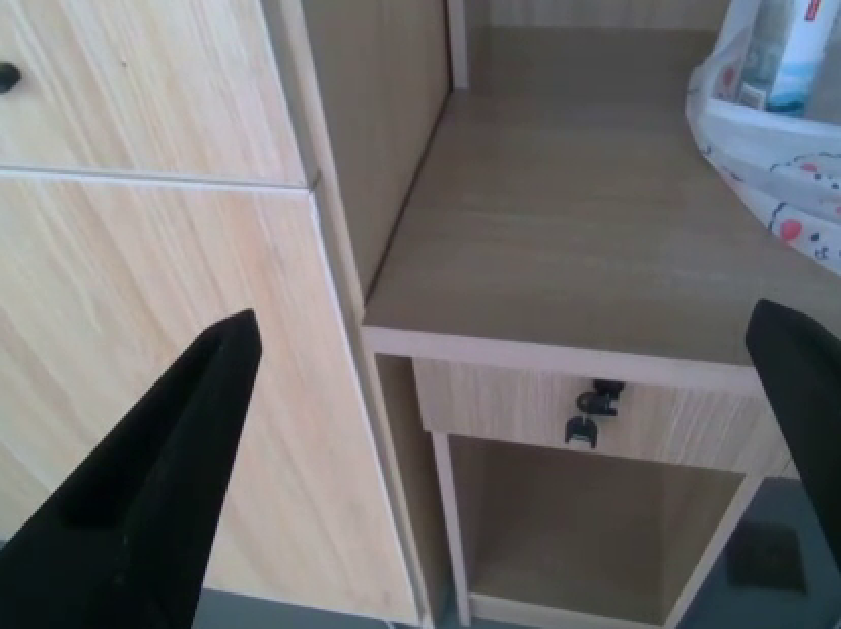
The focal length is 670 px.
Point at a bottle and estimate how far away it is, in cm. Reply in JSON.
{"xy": [770, 74], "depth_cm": 48.2}
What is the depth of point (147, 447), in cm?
9.8
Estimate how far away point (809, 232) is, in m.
0.472
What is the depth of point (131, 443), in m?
0.096
